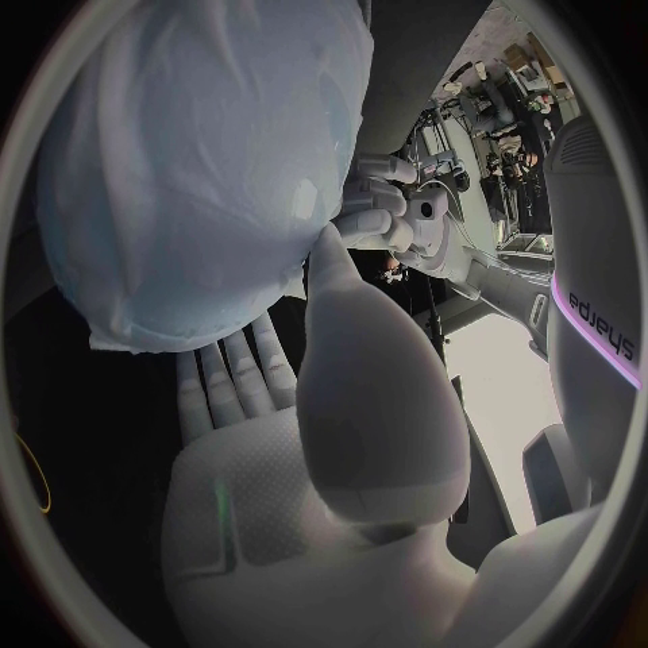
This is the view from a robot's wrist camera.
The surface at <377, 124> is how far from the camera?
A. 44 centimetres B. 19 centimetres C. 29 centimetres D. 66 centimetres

C

